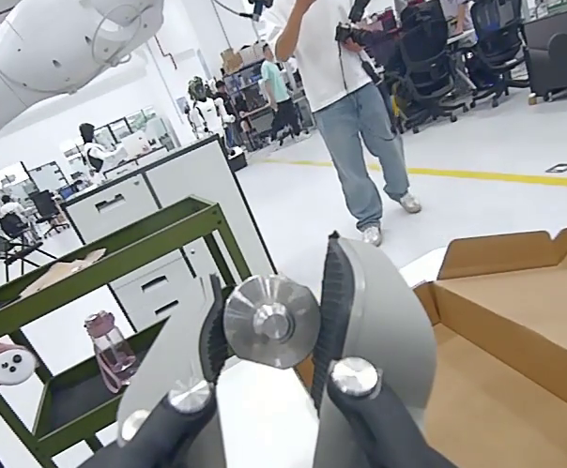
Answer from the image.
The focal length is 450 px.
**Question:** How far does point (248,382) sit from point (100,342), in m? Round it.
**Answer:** about 0.70 metres

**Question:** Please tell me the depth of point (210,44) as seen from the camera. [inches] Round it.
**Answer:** about 255 inches

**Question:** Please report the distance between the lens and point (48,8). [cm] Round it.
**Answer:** about 54 centimetres

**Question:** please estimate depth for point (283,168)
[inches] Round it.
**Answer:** about 206 inches

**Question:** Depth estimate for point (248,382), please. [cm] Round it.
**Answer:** about 66 centimetres

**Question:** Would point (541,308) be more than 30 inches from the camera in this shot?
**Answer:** no

